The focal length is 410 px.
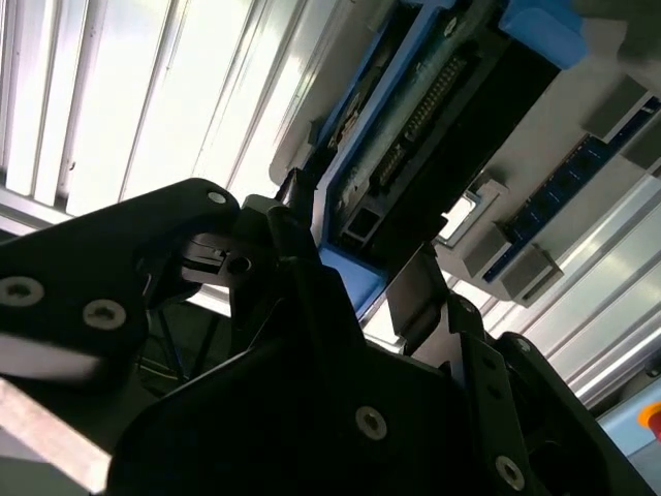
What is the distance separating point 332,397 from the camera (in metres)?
0.064

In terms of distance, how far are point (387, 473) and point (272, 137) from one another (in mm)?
227

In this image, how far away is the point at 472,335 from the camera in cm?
9.9

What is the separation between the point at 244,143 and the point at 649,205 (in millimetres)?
276

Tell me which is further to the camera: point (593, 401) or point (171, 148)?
point (593, 401)

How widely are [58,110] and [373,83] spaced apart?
204 mm

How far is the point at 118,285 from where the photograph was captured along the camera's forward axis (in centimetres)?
6.9

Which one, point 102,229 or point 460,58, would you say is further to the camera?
point 460,58

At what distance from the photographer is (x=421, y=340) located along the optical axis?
0.388ft

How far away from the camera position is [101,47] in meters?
0.233

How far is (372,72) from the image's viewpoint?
0.182 m

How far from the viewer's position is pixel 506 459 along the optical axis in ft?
0.224

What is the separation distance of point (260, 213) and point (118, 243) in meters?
0.043

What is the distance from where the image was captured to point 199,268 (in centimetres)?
9.8

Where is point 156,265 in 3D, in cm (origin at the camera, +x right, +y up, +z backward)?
(-3.6, -0.4, -8.5)

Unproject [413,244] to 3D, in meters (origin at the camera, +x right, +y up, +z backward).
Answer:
(0.023, 0.000, -0.112)

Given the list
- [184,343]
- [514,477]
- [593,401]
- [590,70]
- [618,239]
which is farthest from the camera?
[184,343]

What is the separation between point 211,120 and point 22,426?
0.222 m

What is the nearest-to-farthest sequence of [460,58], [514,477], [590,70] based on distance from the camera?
[514,477], [460,58], [590,70]

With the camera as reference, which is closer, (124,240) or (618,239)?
(124,240)

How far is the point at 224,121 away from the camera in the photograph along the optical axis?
0.834 feet

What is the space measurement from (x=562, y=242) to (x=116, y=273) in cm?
29.4

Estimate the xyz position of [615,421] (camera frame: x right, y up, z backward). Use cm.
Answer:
(24.6, -15.0, -34.8)
